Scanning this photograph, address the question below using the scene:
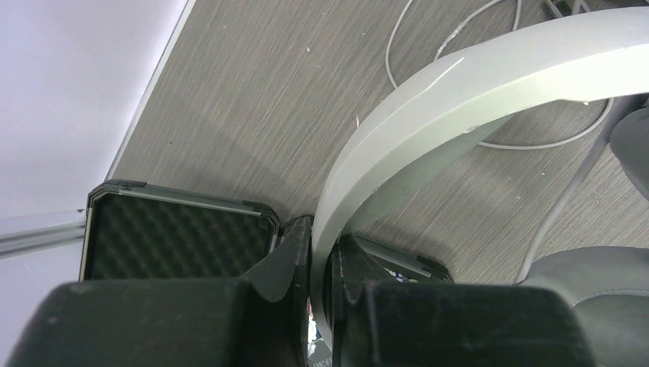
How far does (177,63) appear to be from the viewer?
0.530 m

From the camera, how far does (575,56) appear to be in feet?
0.213

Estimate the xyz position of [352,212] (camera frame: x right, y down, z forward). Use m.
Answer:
(0.008, 0.008, 0.095)

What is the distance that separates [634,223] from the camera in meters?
0.326

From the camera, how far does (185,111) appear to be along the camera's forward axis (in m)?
0.530

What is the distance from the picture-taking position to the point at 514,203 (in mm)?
365

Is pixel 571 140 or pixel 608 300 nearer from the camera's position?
pixel 608 300

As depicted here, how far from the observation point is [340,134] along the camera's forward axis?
0.434 m

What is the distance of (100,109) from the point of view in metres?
0.536

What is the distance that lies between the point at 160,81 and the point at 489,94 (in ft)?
1.930

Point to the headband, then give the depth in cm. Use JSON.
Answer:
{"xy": [459, 84], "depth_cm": 7.7}

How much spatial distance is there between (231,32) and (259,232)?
29.8 cm

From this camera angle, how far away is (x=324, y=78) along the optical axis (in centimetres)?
43.7

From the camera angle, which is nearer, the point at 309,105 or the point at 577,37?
the point at 577,37

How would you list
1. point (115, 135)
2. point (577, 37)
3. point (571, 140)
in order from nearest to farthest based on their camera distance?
point (577, 37), point (571, 140), point (115, 135)

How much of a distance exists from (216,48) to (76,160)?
1.036ft

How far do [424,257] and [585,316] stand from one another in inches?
10.21

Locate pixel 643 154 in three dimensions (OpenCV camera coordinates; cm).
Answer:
(10.2, -1.0, 10.5)
